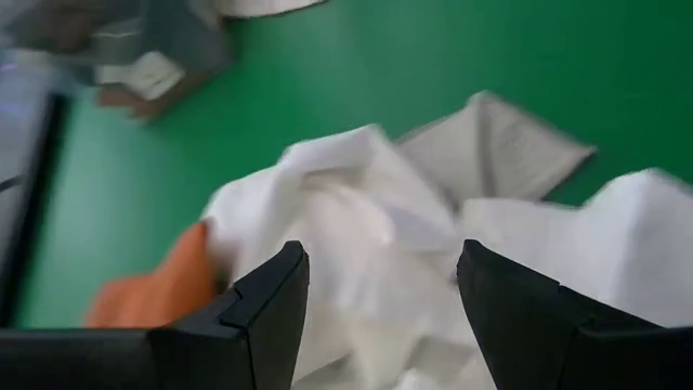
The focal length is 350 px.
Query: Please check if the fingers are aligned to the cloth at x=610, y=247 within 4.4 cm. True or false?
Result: False.
